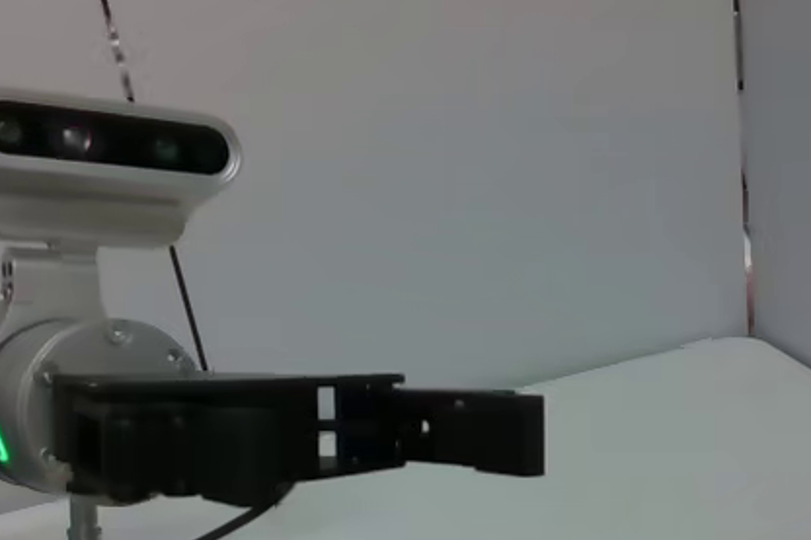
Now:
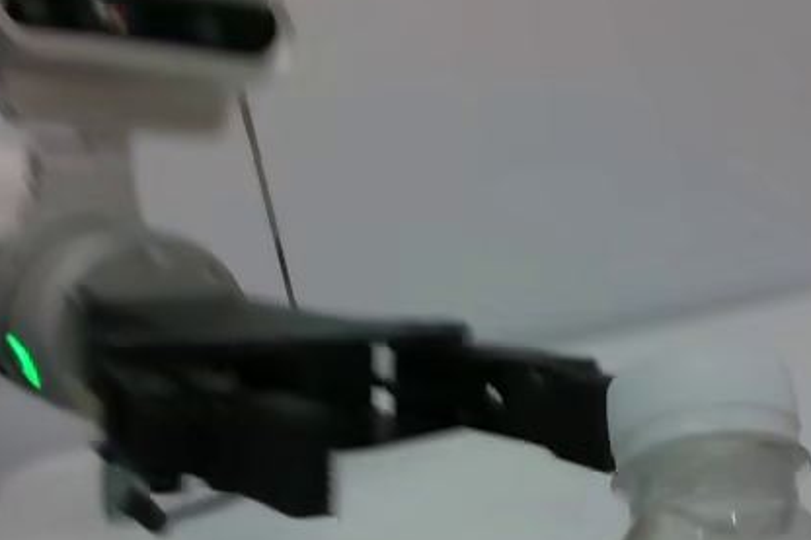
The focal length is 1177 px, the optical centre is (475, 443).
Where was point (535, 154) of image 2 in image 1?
[427, 228]
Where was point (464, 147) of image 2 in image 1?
[362, 222]
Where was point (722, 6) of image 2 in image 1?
[591, 93]
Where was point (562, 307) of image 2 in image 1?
[458, 364]
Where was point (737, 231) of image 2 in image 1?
[615, 291]
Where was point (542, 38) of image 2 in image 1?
[430, 123]
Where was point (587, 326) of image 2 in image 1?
[482, 381]
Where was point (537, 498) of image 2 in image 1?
out of view
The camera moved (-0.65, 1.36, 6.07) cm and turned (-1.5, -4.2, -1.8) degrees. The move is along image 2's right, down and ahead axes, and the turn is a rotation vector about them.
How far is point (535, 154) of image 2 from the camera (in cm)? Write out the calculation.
In image 1: (427, 228)
Lens distortion: small
Corrected for the turn = (427, 228) rotated by (1.5, 4.2, 1.8) degrees = (521, 196)
Parallax in y = 196 - 154 = 42 px
Pixels from centre = 196 - 443 = -247 px
Depth = (focal length · move down - pixels from centre · move ahead) / parallax = (1177 · 1.36 - (-247) · 6.07) / 42 = (1600.72 - (-1499.29)) / 42 = 3100.01 / 42 = 73.8 cm
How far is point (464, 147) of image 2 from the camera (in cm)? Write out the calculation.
In image 1: (362, 222)
Lens distortion: small
Corrected for the turn = (362, 222) rotated by (1.5, 4.2, 1.8) degrees = (456, 189)
Parallax in y = 189 - 147 = 42 px
Pixels from centre = 189 - 443 = -254 px
Depth = (focal length · move down - pixels from centre · move ahead) / parallax = (1177 · 1.36 - (-254) · 6.07) / 42 = (1600.72 - (-1541.78)) / 42 = 3142.5 / 42 = 74.8 cm
